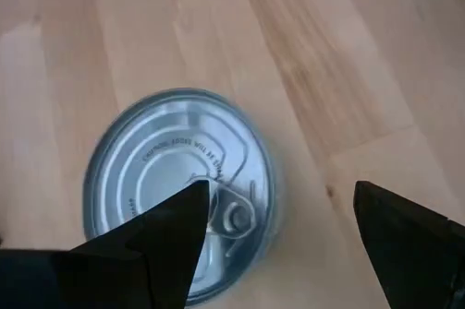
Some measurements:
How far do I shift left or right to line up with the silver-lidded tin at 181,138?
1.5 inches left
Quick check: fingertips to the silver-lidded tin at 181,138, along the approach axis, how far?
0.7 inches
For the silver-lidded tin at 181,138, give the up-or-down offset from the gripper's boresight in the wrist image.
0.7 inches up
